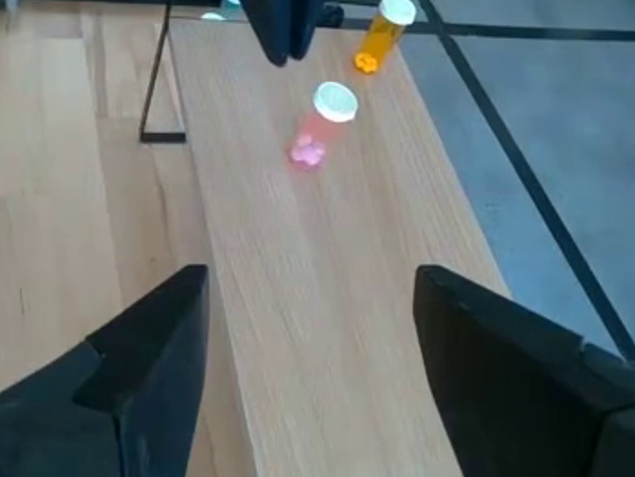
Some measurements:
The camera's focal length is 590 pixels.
Q1. Sideways distance, fingertips to the pale yellow medicine bottle at (395, 8), in cm? Roughly is fine.
A1. right by 10 centimeters

Q2. Does the end effector need a leftward or rightward shift to align with the red-pink medicine bottle at (335, 102)?
A2. right

Q3. how far ahead along the gripper direction is the pale yellow medicine bottle at (395, 8)
Measure in cm. Roughly is fine.
A3. approx. 36 centimeters

Q4. Hand frame: the pale yellow medicine bottle at (395, 8)'s up/down offset from the tool axis, in cm? Roughly is fine.
A4. up by 4 centimeters

Q5. What's the approach distance from the fingertips to the red-pink medicine bottle at (335, 102), in cm? Roughly is fine.
A5. approx. 26 centimeters

